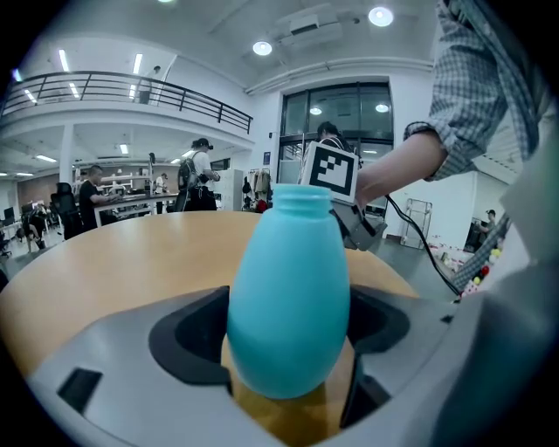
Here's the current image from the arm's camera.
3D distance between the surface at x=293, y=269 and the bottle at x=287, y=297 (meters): 0.014
